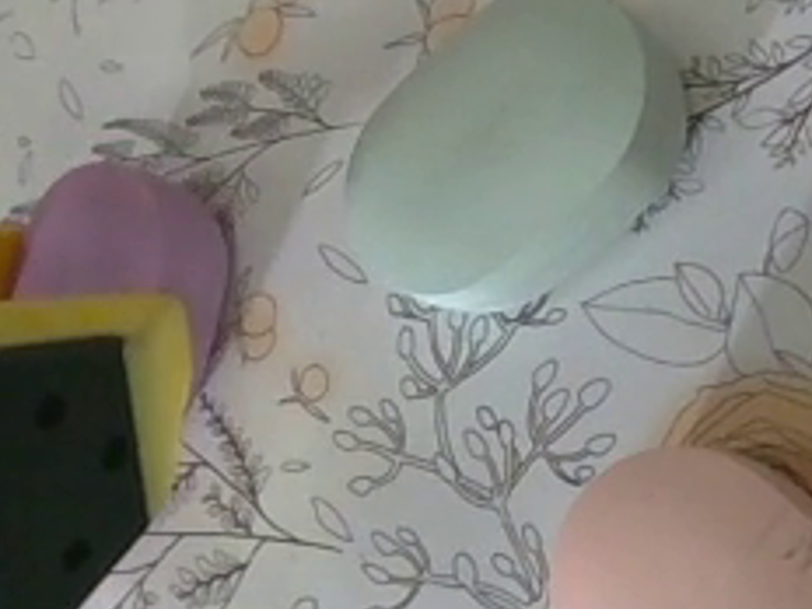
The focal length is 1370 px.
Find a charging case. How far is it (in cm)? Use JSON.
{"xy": [523, 145], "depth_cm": 21.4}
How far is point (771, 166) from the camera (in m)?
0.219
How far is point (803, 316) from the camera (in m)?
0.210
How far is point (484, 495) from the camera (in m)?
0.234
